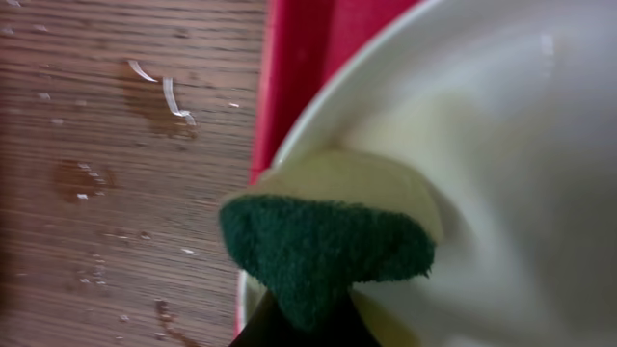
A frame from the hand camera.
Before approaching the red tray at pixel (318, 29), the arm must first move 0.003 m to the right and 0.070 m up.
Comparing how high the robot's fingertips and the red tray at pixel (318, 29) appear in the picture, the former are lower.
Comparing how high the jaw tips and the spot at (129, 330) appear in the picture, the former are higher.
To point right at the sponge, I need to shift 0.005 m to the right and 0.034 m up.
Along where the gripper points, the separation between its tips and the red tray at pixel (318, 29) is 0.024 m.
